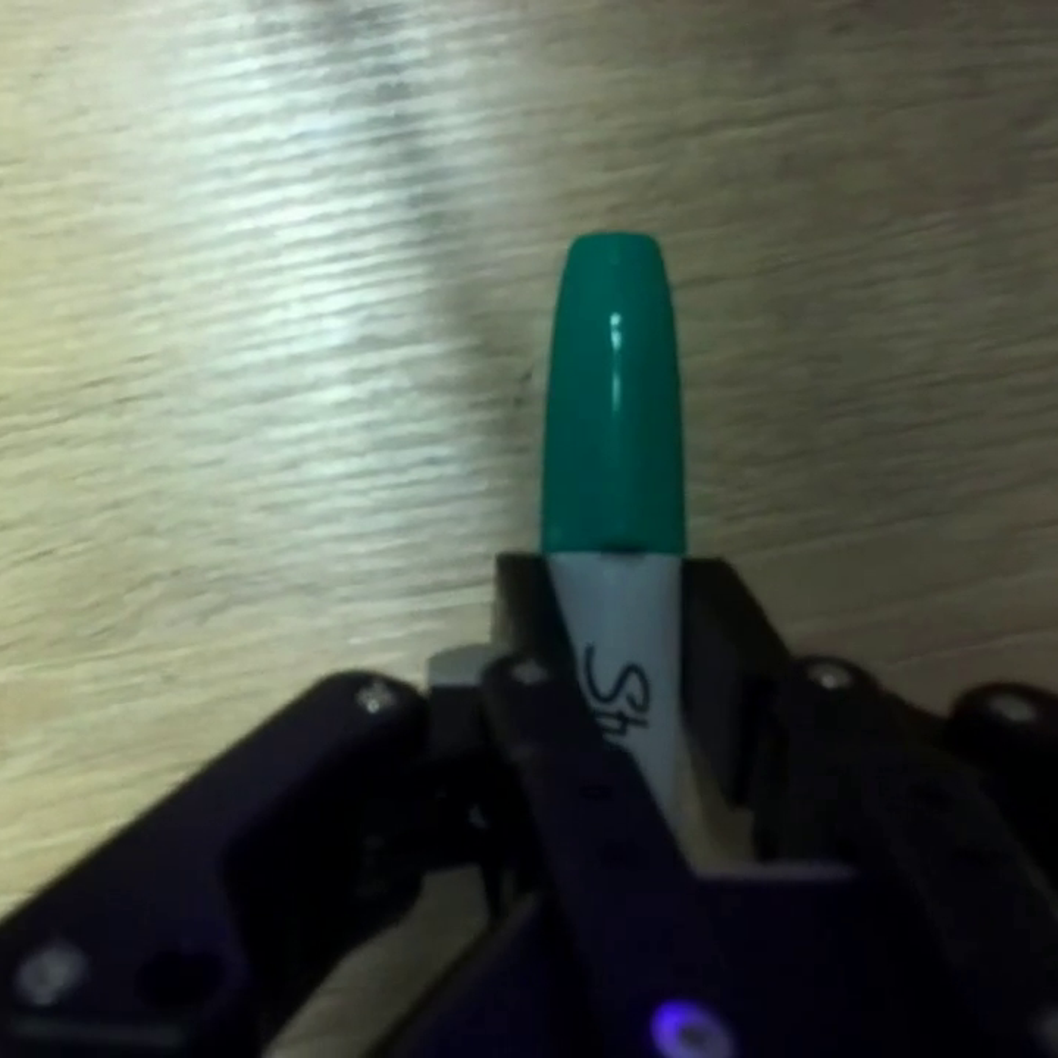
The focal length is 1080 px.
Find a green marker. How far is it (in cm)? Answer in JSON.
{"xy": [616, 409], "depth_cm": 17.1}
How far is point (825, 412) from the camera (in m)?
0.19
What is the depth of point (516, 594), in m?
0.15
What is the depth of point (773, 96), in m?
0.19
